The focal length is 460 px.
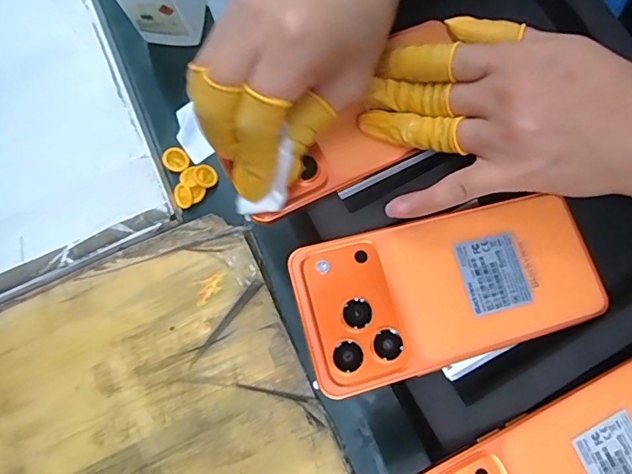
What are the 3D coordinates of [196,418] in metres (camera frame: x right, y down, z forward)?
(-0.090, 0.137, 0.358)

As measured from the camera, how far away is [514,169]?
0.215 m

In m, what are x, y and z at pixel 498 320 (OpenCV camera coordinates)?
(0.094, 0.043, 0.230)

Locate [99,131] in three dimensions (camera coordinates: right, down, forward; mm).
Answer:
(-187, -92, 418)

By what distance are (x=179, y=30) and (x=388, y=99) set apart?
0.837 feet

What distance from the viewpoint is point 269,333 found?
362mm

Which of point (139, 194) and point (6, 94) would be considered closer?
point (139, 194)

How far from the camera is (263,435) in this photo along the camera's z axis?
0.350m

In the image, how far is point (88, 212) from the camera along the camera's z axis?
15.58 inches

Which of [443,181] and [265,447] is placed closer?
[443,181]

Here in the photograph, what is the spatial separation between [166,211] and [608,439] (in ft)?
1.102

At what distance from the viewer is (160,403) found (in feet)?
1.191

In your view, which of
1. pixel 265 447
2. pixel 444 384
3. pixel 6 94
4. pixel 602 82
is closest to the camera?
pixel 602 82

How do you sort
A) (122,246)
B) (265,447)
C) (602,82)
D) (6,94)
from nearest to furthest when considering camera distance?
(602,82) → (265,447) → (122,246) → (6,94)

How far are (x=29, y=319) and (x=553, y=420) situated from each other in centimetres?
38.3

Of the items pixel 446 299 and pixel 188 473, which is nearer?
pixel 446 299

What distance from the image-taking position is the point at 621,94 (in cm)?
20.0

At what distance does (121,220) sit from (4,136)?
141mm

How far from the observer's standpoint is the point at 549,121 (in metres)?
0.202

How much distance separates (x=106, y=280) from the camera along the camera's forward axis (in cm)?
38.6

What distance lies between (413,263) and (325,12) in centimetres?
12.5

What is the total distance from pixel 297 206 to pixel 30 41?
369 millimetres

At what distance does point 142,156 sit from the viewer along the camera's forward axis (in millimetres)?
403
